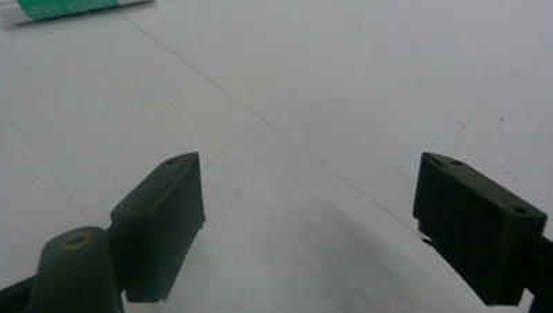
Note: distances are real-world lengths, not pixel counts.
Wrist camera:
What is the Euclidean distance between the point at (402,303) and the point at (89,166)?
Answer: About 0.154 m
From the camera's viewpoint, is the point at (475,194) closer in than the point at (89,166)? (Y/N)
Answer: Y
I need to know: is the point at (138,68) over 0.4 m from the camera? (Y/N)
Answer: N
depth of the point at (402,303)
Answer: About 0.117 m
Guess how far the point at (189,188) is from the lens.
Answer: About 0.089 m
